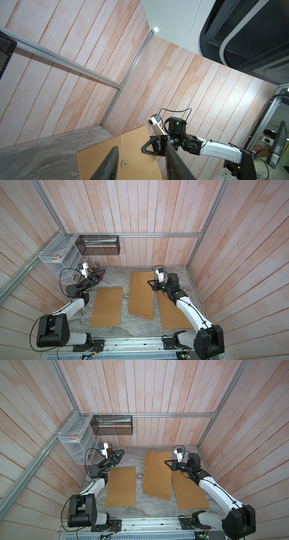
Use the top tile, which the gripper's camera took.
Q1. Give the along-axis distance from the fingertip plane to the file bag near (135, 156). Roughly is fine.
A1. Approx. 0.14m

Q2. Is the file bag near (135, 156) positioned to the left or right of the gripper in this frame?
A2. Left

